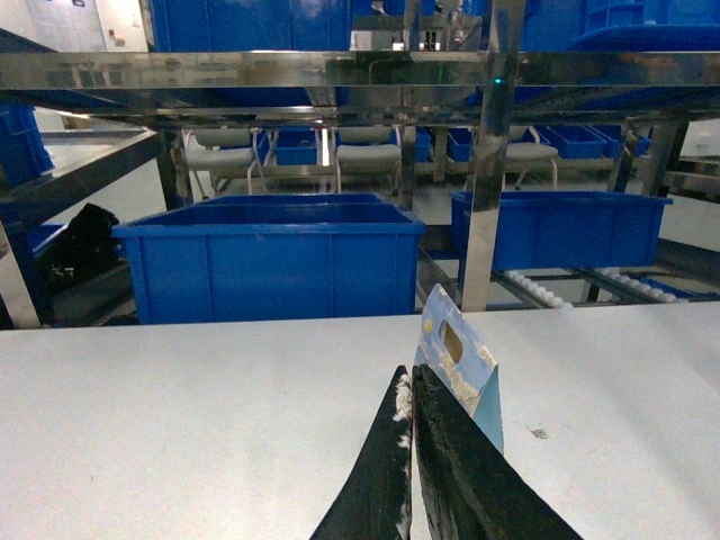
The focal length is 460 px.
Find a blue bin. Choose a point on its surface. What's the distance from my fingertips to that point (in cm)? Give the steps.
Where the fingertips would meet: pixel (410, 380), depth ≈ 10.0 cm
Blue bin: pixel (358, 269), depth ≈ 71.3 cm
Ahead = object depth − fingertip depth = 71.3 − 10.0 = 61.3 cm
Right of the fingertips ≈ -2.9 cm
Down from the fingertips ≈ -3.6 cm
Straight-line distance = √(ahead² + right² + down²) = √(61.3² + (-2.9)² + (-3.6)²) = 61.5 cm
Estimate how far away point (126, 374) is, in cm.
55.1
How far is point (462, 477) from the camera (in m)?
0.069
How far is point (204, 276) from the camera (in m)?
0.693
